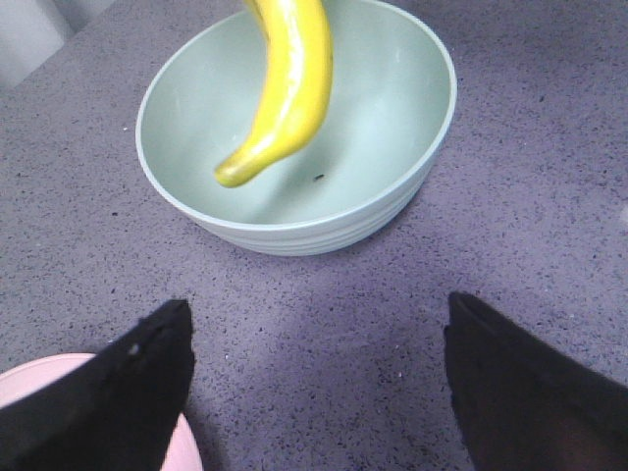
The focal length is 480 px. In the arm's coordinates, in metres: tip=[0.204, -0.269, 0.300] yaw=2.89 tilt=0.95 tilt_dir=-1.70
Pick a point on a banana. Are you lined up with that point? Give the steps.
Banana: pixel (286, 88)
Where the gripper would land if lowered straight down: (356, 457)
Gap right in the picture ≈ -0.022 m
Gap up in the picture ≈ 0.144 m
Picture right, in the arm's axes = (cos(yaw), sin(yaw)) = (cos(2.89), sin(2.89)) = (-0.969, 0.249)
Picture up, in the arm's axes = (-sin(yaw), cos(yaw)) = (-0.249, -0.969)
Move = gap right * picture right + gap up * picture up = -0.022 * (-0.969, 0.249) + 0.144 * (-0.249, -0.969) = (-0.015, -0.145) m
New position = tip + move = (0.204, -0.269) + (-0.015, -0.145) = (0.189, -0.414) m
Length of the move = sqrt((-0.015)^2 + (-0.145)^2) = 0.146 m
Lined up (within 0.02 m)? 0.146 >= 0.02, so no
